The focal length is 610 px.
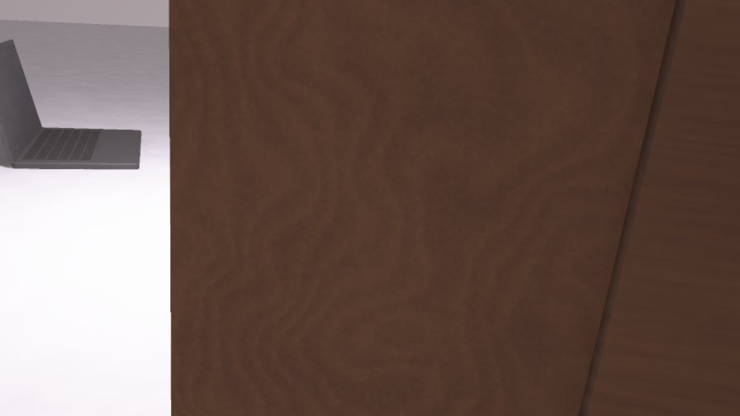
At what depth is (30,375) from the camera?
0.52 metres

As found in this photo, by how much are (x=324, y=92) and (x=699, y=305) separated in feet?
0.54

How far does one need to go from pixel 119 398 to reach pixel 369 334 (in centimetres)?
33.4

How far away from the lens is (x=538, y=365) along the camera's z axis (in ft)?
0.83

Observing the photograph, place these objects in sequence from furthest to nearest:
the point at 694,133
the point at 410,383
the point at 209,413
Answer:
the point at 209,413 → the point at 410,383 → the point at 694,133

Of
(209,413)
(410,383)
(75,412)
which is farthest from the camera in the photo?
(75,412)

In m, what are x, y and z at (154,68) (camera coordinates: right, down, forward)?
(-0.932, -0.600, 2.642)

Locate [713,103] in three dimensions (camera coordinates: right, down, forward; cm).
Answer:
(11.8, -3.6, 21.1)

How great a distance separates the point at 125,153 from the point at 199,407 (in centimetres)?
102.3

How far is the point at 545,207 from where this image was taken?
23.5 cm

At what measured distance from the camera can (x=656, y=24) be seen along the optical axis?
211 mm

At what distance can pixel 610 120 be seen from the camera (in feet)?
0.73

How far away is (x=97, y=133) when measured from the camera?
1339mm

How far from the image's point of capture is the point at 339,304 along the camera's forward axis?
0.853 feet

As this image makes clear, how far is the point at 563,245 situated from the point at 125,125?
57.34 inches

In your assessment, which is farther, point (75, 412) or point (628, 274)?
point (75, 412)

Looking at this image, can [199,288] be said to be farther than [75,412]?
No

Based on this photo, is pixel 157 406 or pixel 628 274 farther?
pixel 157 406

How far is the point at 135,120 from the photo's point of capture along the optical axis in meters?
1.58

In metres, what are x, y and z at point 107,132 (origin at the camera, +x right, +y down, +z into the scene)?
(-0.583, -0.168, 1.361)

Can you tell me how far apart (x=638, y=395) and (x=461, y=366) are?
0.07 m

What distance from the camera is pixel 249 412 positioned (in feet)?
0.93

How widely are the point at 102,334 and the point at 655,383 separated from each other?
20.23 inches
